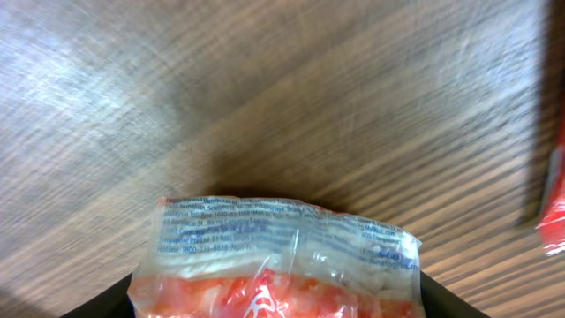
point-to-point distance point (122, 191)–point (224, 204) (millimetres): 38
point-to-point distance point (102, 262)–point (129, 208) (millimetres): 31
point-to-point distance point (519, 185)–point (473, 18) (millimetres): 60
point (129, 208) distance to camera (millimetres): 94
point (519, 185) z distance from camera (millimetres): 94
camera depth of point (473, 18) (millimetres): 68
